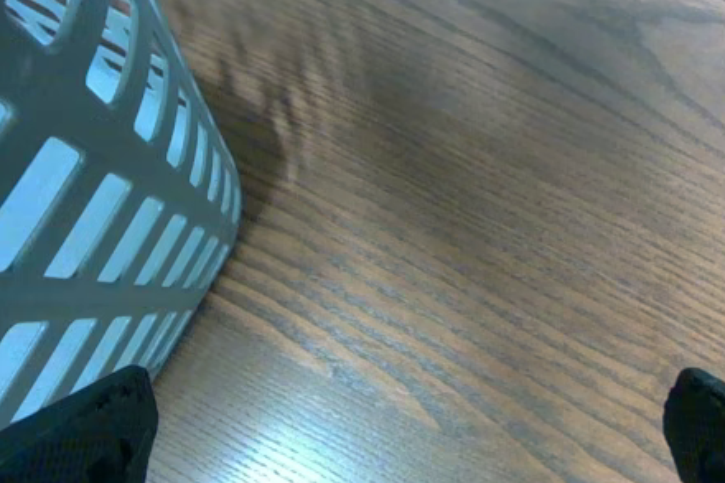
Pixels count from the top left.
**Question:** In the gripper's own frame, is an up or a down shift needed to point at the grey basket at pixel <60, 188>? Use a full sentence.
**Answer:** For pointing at the grey basket at pixel <60, 188>, the required vertical shift in the gripper's own frame is up.

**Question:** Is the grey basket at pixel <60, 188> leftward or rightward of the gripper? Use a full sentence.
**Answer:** To reach the grey basket at pixel <60, 188>, the hand has to go left.

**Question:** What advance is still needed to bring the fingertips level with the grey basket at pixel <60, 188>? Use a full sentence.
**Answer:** For the fingertips to be even with the grey basket at pixel <60, 188>, the arm must advance 0.020m.

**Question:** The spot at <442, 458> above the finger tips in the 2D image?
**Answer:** No.

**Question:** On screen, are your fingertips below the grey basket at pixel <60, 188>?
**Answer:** Yes.

